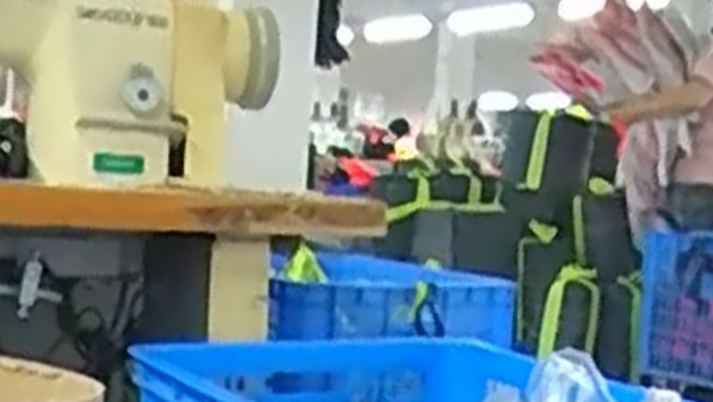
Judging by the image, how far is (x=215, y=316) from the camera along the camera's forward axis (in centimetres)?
131.5

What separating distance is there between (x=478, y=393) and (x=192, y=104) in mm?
450

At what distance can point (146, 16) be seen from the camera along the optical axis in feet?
4.543

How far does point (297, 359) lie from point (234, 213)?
0.642ft

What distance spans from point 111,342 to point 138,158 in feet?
1.131

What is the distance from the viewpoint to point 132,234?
1.334m

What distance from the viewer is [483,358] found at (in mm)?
1306

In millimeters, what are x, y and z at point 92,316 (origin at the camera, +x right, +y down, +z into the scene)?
(-333, 147, 1587)

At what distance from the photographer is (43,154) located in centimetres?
135.9

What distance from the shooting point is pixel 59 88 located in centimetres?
135.6

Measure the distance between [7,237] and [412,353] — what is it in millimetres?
444

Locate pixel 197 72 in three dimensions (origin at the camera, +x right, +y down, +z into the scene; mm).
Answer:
(-175, -142, 1408)

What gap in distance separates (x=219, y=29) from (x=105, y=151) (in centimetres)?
19.4

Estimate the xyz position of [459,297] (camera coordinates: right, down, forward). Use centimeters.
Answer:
(15.7, 14.7, 188.9)

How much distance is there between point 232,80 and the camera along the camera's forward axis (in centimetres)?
143.8

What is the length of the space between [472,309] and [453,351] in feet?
1.937

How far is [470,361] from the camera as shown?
51.85 inches

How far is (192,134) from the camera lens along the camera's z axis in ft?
4.583
